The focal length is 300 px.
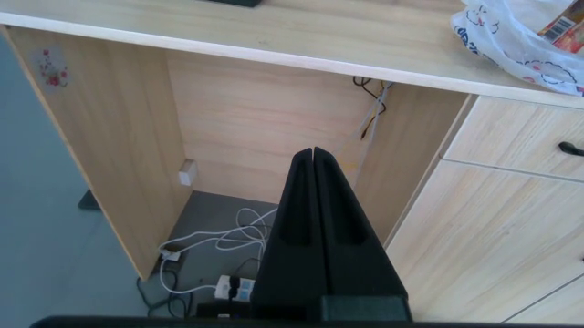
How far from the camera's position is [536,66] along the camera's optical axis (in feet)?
1.270

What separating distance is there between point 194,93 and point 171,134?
0.576 ft

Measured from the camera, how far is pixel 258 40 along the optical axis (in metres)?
0.455

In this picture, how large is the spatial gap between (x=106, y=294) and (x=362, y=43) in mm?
1170

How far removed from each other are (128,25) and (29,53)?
0.732ft

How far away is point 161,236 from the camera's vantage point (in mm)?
1168

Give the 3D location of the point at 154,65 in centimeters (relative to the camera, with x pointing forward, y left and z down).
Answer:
(90.4, 40.3, -31.5)

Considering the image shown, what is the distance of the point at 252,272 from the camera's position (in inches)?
45.95

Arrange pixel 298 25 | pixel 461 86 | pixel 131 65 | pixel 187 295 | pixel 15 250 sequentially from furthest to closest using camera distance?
pixel 15 250
pixel 187 295
pixel 131 65
pixel 298 25
pixel 461 86

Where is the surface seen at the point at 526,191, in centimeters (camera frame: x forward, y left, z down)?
(54.8, -43.0, 3.9)

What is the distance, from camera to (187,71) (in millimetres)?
993

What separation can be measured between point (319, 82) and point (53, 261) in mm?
1198

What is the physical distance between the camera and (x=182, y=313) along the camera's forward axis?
41.25 inches

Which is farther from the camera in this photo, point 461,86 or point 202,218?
point 202,218

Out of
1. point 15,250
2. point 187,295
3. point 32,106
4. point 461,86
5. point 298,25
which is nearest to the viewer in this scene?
point 461,86

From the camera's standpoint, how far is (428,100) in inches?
23.66

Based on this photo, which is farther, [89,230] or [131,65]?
[89,230]

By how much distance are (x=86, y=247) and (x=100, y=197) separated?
22.84 inches

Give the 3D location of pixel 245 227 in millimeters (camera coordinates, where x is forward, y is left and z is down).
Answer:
(1285, 185, 241)

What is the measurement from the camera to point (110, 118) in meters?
0.762

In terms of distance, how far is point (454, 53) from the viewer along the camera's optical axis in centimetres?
49.6

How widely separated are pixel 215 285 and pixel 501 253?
89.9 cm
